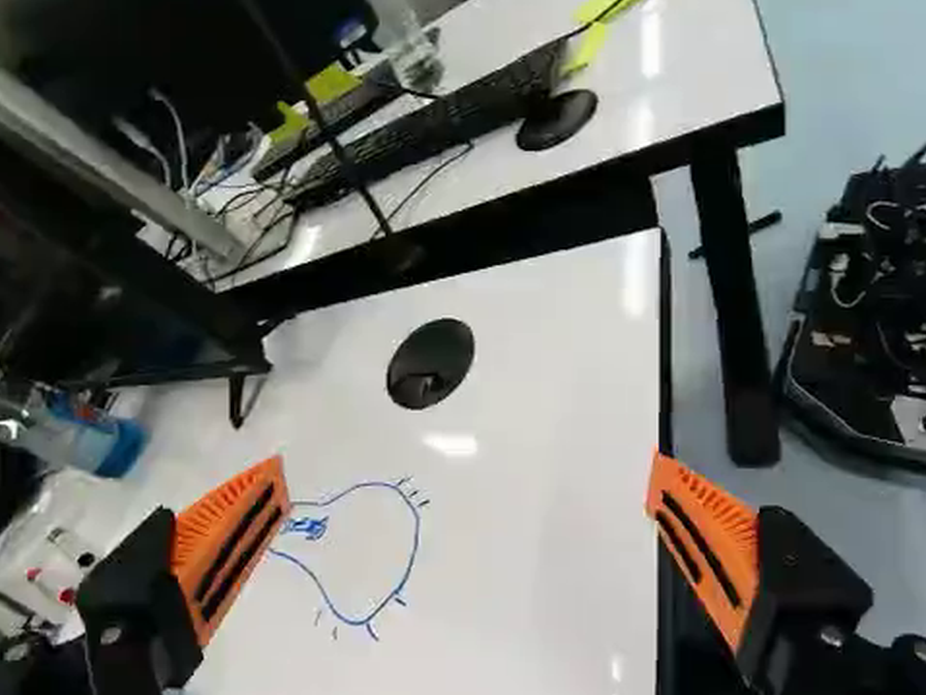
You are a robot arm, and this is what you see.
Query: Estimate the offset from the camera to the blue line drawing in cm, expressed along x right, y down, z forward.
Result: -3.3, 12.4, 30.7
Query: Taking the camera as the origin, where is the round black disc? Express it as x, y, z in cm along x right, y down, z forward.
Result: -2.6, -0.2, 38.7
